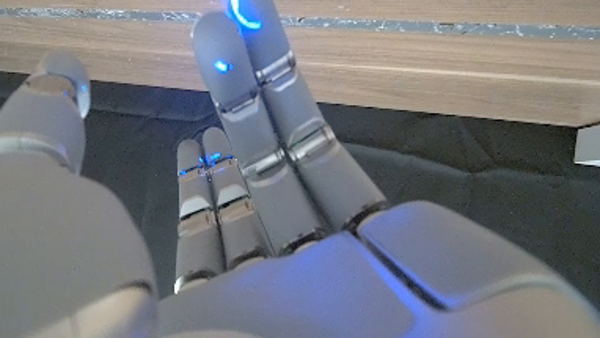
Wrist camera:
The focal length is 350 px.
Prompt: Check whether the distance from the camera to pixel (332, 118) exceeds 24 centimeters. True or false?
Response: True

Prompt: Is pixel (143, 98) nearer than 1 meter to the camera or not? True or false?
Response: True

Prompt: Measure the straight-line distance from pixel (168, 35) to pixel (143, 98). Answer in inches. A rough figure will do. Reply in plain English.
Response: Going straight from pixel (168, 35) to pixel (143, 98) covers 10 inches.

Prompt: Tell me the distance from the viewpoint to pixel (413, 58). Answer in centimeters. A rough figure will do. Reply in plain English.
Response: Pixel (413, 58) is at a depth of 36 centimeters.

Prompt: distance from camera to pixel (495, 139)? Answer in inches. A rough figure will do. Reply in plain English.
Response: The depth of pixel (495, 139) is 22 inches.

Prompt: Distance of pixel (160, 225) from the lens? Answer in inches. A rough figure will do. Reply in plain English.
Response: Seen from the camera, pixel (160, 225) lies at a depth of 22 inches.

